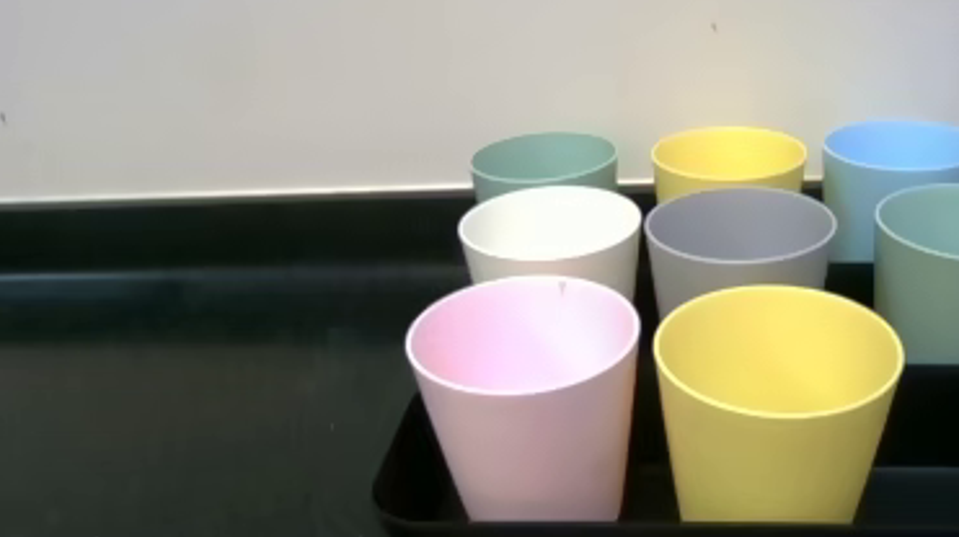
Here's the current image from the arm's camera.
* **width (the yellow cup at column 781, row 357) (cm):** 7
